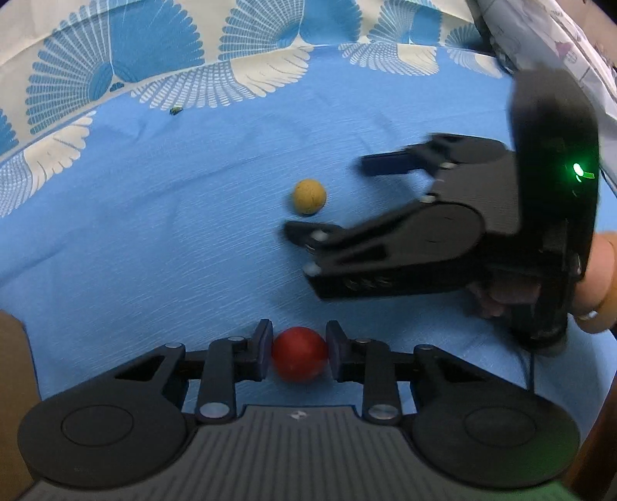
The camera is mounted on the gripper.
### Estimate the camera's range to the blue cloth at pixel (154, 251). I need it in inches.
About 7.3 inches

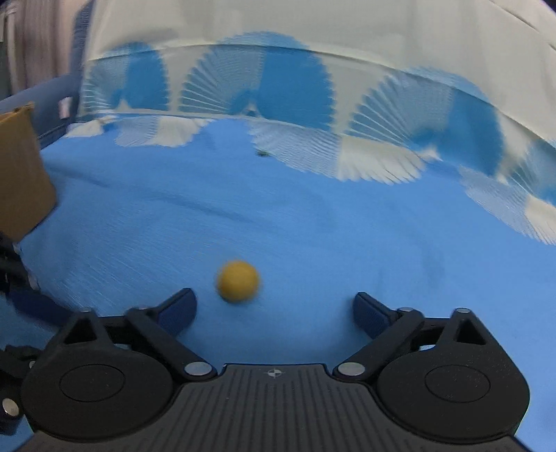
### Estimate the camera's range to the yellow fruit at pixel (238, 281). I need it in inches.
About 5.8 inches

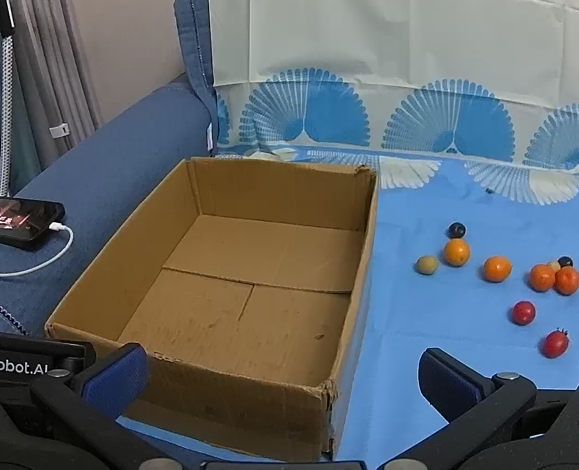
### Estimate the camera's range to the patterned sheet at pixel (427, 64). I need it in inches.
About 28.2 inches

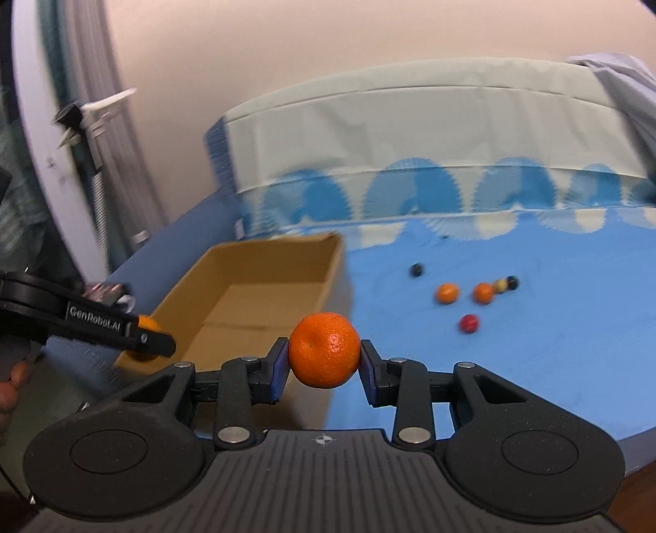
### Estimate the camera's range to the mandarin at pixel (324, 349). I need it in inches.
About 4.9 inches

